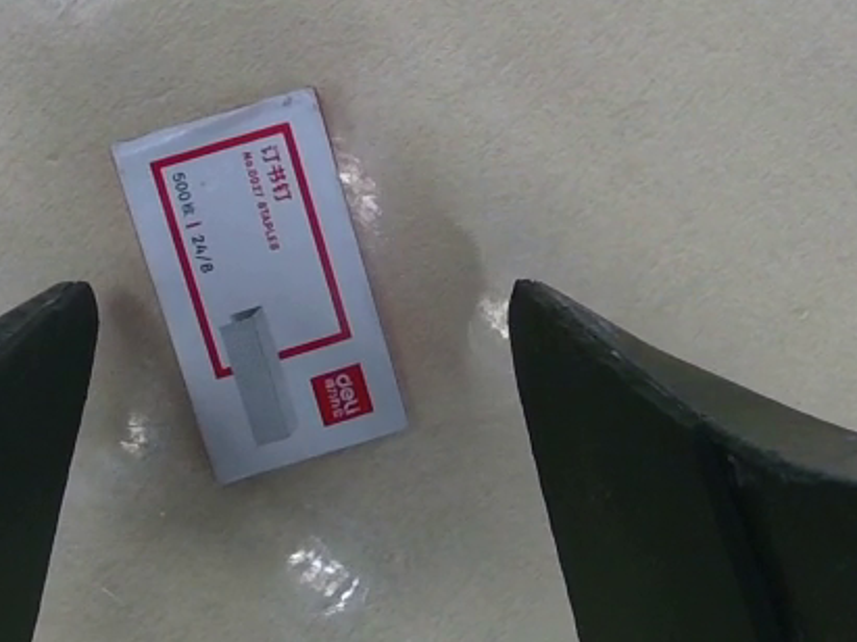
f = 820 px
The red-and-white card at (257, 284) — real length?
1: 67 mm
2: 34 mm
1: 67 mm

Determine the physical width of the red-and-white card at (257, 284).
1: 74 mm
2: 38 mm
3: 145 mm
2: 38 mm

